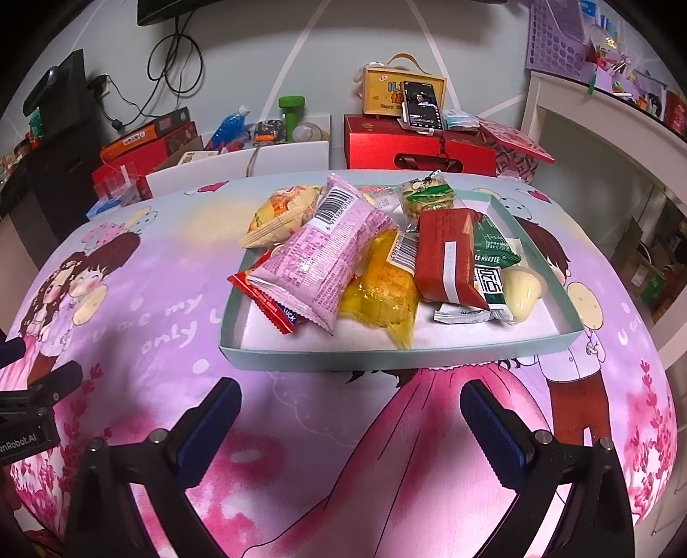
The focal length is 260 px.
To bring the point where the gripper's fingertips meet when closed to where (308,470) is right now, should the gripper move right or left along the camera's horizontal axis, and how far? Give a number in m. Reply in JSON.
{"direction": "left", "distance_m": 0.025}

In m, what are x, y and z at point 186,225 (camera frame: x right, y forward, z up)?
(-0.227, 0.311, 0.109)

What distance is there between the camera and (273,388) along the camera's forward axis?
17.1cm

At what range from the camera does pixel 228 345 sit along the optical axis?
7.00 inches

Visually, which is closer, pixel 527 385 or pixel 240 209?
pixel 527 385

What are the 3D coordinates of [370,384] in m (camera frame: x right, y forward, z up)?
(0.015, 0.173, -0.056)

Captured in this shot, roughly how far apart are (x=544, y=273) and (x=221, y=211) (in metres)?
0.410

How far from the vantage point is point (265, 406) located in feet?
0.531

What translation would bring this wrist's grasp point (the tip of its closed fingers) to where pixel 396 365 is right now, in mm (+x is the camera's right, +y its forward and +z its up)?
(32, 46, -7)

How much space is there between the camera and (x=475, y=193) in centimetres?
30.9

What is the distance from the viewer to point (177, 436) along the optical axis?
0.199 ft

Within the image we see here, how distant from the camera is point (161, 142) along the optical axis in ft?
1.449

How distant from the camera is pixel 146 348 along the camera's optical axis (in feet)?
0.610

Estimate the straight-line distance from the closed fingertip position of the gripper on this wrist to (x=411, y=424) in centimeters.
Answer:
6.2

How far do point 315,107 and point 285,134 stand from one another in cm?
12.3

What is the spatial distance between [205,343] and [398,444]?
0.165m

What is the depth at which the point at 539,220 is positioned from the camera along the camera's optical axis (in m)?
0.303

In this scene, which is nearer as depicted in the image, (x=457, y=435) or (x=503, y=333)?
(x=457, y=435)

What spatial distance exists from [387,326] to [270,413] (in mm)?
100

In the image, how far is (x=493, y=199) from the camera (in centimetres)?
30.3

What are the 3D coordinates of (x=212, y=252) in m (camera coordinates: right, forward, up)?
(-0.155, 0.270, 0.058)

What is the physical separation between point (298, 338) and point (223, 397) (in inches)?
4.39

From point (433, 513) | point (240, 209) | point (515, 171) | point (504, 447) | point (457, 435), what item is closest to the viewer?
point (504, 447)

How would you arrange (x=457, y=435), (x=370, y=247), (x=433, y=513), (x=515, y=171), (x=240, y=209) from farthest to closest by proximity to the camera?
(x=515, y=171) > (x=240, y=209) > (x=370, y=247) > (x=457, y=435) > (x=433, y=513)

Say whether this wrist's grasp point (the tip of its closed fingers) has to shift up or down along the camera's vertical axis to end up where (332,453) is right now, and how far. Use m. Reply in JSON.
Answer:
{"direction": "down", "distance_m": 0.055}

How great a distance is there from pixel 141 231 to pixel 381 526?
1.536 feet

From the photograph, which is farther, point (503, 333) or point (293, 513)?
point (503, 333)
